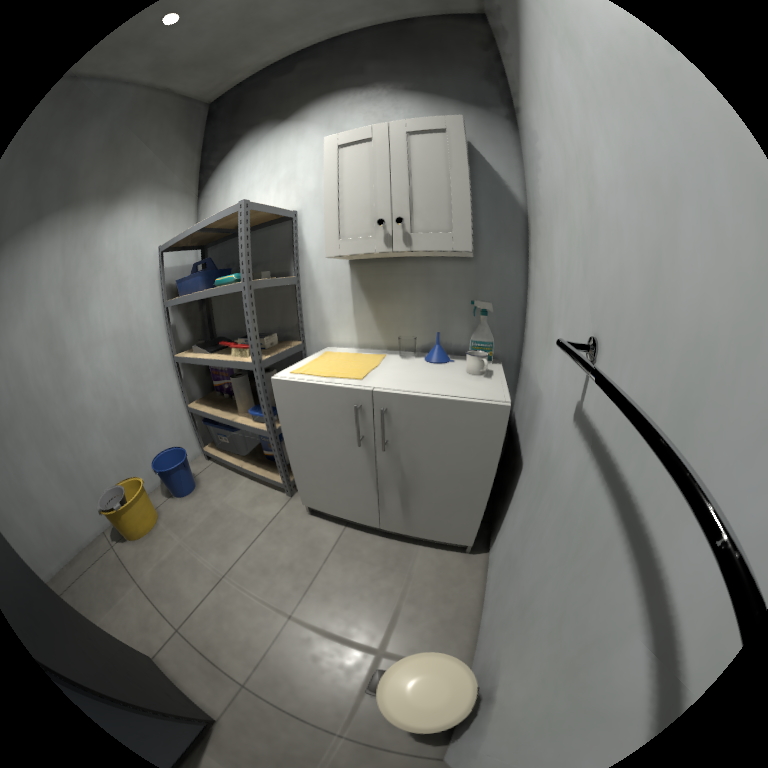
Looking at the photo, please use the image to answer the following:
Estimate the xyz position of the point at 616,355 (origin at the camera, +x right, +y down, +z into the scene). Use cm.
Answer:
(35.7, -4.4, 30.2)

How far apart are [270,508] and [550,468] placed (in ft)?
4.73

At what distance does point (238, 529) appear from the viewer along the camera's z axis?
118.2 centimetres

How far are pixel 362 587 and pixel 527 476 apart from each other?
831mm

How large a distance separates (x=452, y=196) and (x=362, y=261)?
0.56 metres

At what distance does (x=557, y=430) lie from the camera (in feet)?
1.82

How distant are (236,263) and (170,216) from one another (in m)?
0.71

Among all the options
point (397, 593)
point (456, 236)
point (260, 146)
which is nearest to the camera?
point (456, 236)

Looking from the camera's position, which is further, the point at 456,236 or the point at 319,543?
the point at 319,543

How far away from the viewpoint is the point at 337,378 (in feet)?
3.25

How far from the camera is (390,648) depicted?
25.98 inches

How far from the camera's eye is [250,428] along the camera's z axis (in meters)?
1.34

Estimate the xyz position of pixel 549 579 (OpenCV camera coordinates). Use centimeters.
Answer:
(33.1, 39.1, 36.3)

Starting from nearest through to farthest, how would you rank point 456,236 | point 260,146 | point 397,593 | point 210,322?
point 456,236 < point 397,593 < point 260,146 < point 210,322

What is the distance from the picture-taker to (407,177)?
0.80 metres

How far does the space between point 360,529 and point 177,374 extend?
5.070ft

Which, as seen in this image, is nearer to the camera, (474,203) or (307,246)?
(474,203)

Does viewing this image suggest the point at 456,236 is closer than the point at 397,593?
Yes

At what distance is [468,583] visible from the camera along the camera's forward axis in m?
0.92

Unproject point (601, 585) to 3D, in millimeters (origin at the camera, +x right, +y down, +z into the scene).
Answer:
(290, 269, 199)

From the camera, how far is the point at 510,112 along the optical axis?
2.207ft

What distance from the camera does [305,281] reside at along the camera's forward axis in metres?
1.34

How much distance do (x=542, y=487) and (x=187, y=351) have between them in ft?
6.71
